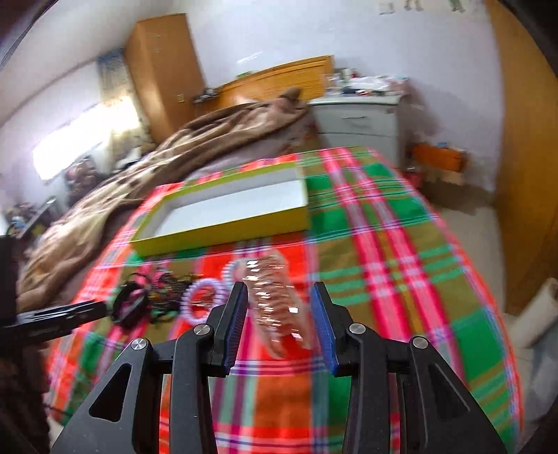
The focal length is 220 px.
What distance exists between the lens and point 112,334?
7.30 inches

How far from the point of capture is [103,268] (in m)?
0.30

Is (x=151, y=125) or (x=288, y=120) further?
(x=151, y=125)

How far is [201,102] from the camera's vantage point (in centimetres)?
180.2

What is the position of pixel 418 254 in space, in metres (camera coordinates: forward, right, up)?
(0.187, 0.146, -0.020)

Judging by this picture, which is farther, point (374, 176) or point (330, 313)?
point (374, 176)

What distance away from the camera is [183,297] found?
208mm

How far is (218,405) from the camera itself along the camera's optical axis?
0.397ft

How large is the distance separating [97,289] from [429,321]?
448mm

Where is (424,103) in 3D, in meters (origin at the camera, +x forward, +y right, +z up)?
(0.821, 0.825, 0.733)

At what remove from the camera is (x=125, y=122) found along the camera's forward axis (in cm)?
184.3

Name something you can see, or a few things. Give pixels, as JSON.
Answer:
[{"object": "clear clip", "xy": [276, 300]}]

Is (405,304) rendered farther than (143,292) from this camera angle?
No

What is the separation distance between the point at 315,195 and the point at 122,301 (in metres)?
0.32

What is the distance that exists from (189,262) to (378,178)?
0.30 meters

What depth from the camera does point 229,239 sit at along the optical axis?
10.58 inches

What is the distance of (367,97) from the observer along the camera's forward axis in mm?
703

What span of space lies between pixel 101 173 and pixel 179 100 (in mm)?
1218
